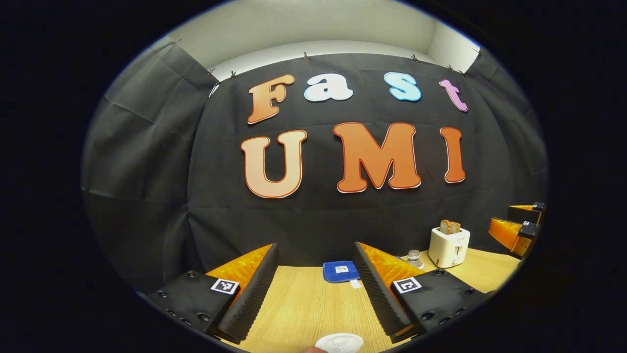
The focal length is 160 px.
Prompt: I'm trying to figure out how much farther back the spot at (320, 92) is than the spot at (330, 277). Any idea?
Response: My estimate is 16.1 cm.

Prompt: Relative to the camera, is the folded blue cloth @ (340, 271) farther off than the spot at (290, 138)?
Response: no

Prompt: Depth reading at the spot at (240, 146)?
Response: I'd estimate 68.4 cm.

